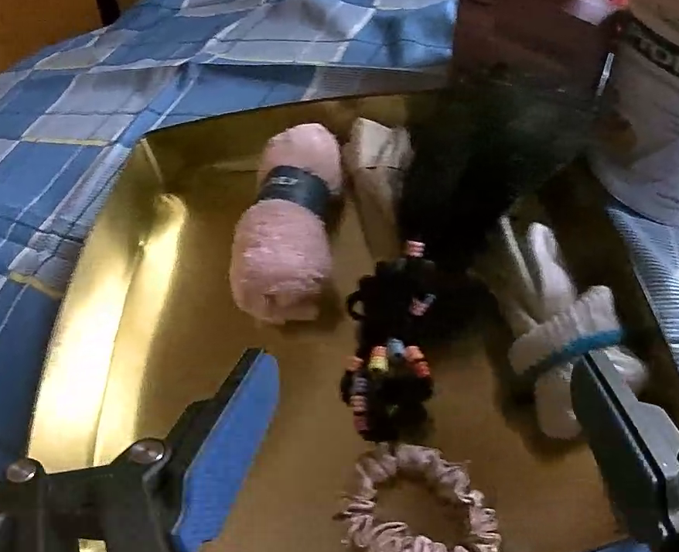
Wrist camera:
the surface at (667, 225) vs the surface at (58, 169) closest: surface at (667, 225)
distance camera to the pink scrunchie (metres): 0.184
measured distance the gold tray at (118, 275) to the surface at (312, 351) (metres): 0.135
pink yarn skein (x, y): (285, 231)
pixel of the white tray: not in the image
